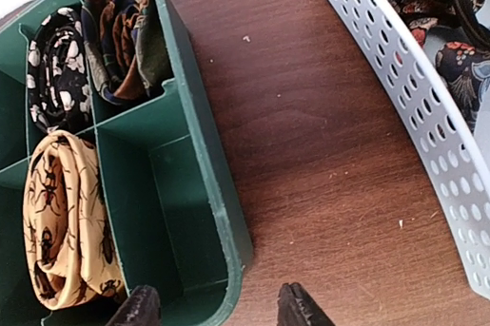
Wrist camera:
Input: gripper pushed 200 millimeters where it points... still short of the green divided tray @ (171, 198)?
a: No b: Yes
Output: a
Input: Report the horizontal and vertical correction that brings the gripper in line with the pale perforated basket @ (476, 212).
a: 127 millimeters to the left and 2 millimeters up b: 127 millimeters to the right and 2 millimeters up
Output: b
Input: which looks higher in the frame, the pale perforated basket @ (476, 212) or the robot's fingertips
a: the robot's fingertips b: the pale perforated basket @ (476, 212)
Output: b
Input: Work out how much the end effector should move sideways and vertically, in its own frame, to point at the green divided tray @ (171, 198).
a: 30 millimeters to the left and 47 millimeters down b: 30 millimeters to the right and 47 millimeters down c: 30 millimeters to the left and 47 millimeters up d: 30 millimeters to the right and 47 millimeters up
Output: a
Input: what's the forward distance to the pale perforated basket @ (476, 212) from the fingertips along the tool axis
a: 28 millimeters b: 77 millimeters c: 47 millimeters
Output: a
